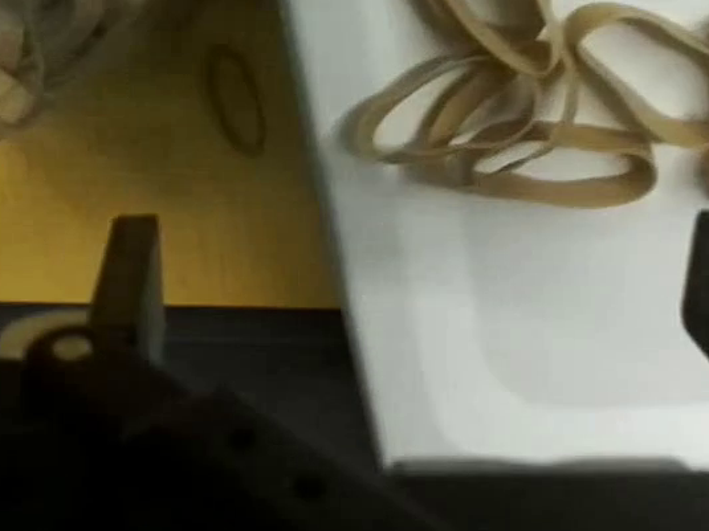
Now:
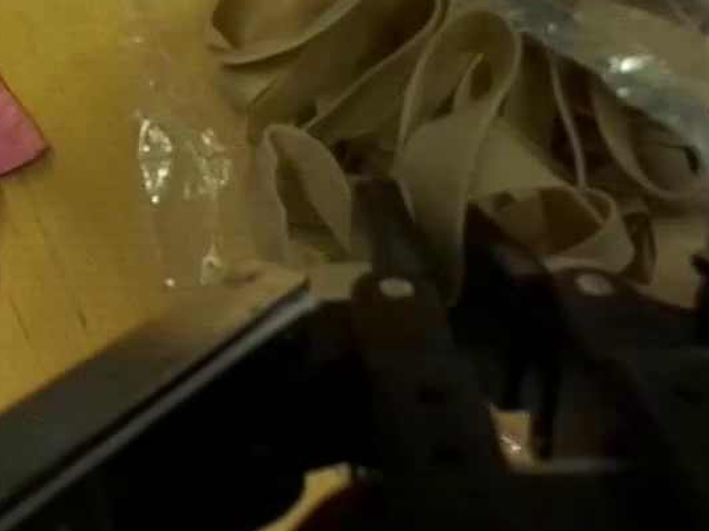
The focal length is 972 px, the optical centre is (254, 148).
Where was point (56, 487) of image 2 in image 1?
on the gripper
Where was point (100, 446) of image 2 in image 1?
on the gripper
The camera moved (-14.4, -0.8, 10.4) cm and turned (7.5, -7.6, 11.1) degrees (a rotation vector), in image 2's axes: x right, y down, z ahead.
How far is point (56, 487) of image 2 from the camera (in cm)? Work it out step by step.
Match in image 1: it moves with the camera, so can't triangulate
Depth ≈ 8.8 cm
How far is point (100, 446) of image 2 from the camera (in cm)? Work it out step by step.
Match in image 1: it moves with the camera, so can't triangulate
Depth ≈ 9.3 cm
